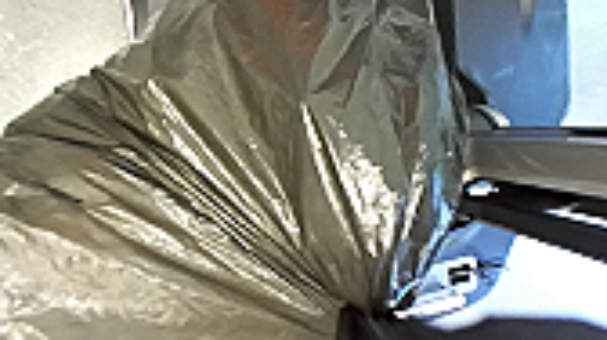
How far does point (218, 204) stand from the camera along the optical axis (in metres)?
0.13

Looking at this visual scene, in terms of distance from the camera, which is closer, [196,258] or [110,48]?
[196,258]

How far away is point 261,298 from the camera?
0.13 metres

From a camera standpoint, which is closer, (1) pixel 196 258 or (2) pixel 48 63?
(1) pixel 196 258

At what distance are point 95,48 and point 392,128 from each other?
650 millimetres

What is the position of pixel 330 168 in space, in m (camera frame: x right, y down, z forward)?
(0.010, -0.001, 0.126)

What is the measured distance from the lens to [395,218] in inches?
5.06

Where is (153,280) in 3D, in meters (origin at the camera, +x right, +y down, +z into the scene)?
(-0.059, 0.044, 0.130)

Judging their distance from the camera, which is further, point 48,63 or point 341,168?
point 48,63

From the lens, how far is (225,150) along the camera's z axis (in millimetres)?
132

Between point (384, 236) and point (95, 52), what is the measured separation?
666 mm

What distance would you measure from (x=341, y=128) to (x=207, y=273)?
0.08 meters

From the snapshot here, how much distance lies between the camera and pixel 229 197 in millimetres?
130

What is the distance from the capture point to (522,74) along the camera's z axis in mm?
502

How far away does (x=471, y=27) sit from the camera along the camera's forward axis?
473mm

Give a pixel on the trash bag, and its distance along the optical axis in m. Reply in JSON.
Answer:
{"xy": [236, 171], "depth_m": 0.131}

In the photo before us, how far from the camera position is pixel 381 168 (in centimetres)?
13.0

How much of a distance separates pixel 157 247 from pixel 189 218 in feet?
0.06
